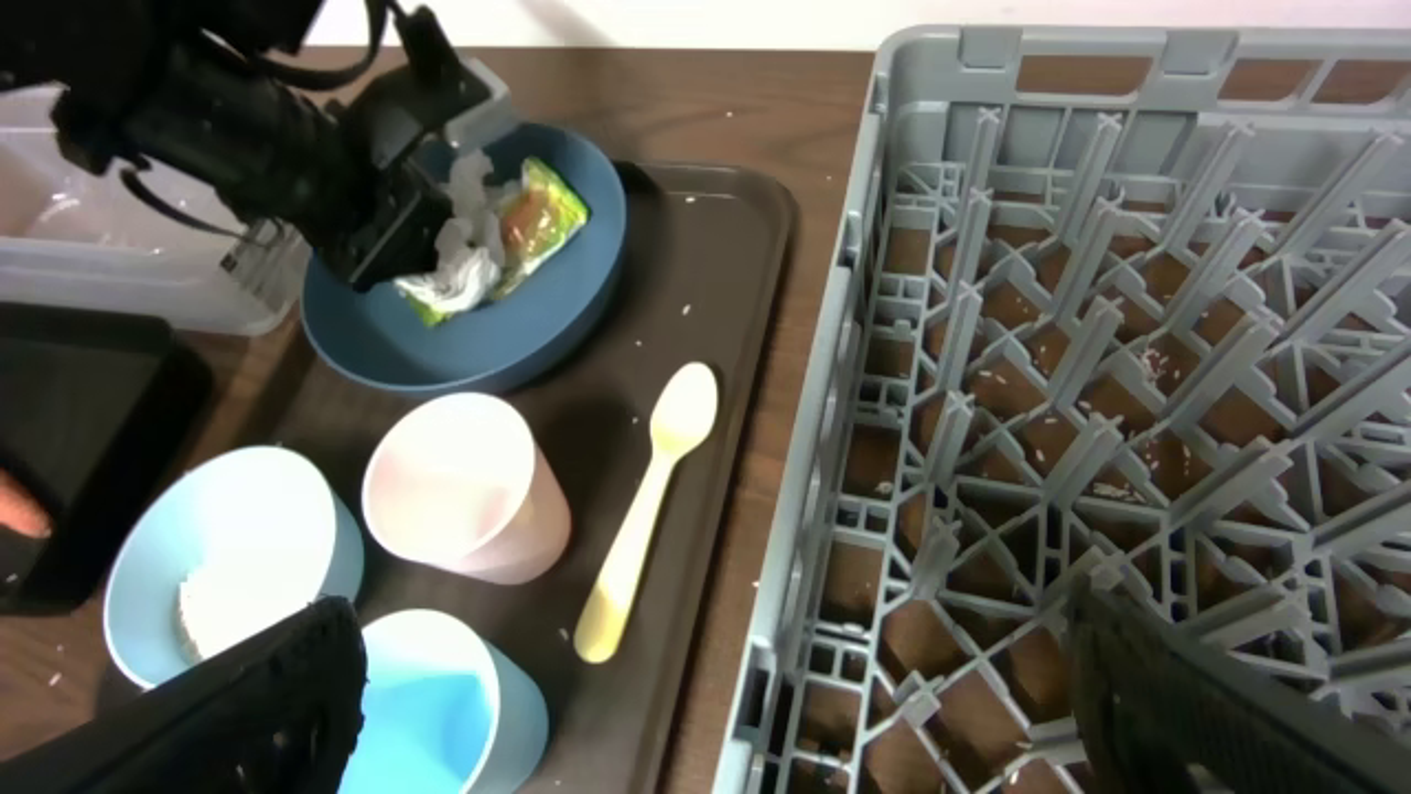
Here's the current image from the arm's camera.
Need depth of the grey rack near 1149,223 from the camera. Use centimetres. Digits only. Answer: 38.4
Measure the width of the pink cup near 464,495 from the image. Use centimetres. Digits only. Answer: 9.0
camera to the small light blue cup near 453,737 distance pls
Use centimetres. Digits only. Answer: 32.8
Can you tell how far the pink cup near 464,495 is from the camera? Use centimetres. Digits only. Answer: 34.3
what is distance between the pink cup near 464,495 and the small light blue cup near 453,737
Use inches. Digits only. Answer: 4.4
